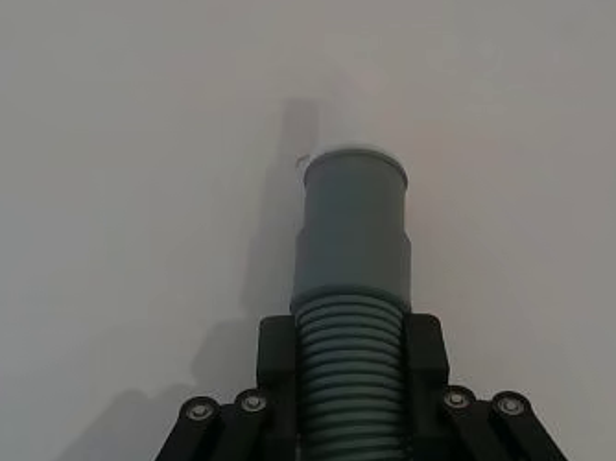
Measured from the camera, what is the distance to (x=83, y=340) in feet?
0.543

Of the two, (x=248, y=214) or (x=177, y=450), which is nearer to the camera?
(x=177, y=450)

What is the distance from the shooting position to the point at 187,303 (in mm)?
171

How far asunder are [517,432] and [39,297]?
0.111 meters

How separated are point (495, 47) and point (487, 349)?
0.091 meters

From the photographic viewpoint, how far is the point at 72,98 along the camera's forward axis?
196 millimetres

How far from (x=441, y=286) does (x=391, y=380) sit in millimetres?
32

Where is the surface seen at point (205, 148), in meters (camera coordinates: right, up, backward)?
(-0.027, 0.021, -0.191)

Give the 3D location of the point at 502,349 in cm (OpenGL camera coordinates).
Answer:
(4.4, -2.7, -16.3)

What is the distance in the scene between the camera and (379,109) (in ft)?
0.648

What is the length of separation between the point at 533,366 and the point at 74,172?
122 millimetres

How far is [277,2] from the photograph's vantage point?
0.214m

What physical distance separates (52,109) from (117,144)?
21mm

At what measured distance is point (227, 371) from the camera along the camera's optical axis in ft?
0.533

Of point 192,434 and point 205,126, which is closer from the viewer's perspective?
point 192,434

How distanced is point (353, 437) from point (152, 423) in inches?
1.77

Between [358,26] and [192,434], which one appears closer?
[192,434]

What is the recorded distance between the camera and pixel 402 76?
202mm

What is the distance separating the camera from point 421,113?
19.6cm

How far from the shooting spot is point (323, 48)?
0.207 meters

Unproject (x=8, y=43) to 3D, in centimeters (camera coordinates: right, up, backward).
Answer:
(-8.2, 5.1, -20.2)
